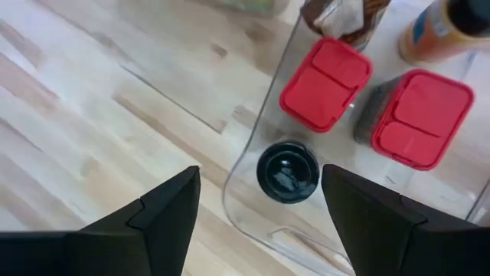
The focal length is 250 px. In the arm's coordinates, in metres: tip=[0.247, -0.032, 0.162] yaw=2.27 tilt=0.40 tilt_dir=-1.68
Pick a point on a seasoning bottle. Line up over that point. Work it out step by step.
Seasoning bottle: at (287, 172)
Where the gripper would land: (285, 158)
Offset right in the image ≈ 0.001 m
Offset up in the image ≈ -0.009 m
Image right, in the arm's axes = (cos(yaw), sin(yaw)) = (cos(2.27), sin(2.27)) = (-0.644, 0.765)
Image up, in the arm's axes = (-sin(yaw), cos(yaw)) = (-0.765, -0.644)
Move = offset right · image right + offset up · image up = 0.001 · (-0.644, 0.765) + (-0.009) · (-0.765, -0.644) = (0.006, 0.007) m
Target = tip + move = (0.247, -0.032) + (0.006, 0.007) = (0.253, -0.025) m
Distance to move = √(0.006² + 0.007²) = 0.009 m
Lined up already (within 0.02 m)? 0.009 < 0.02, so yes
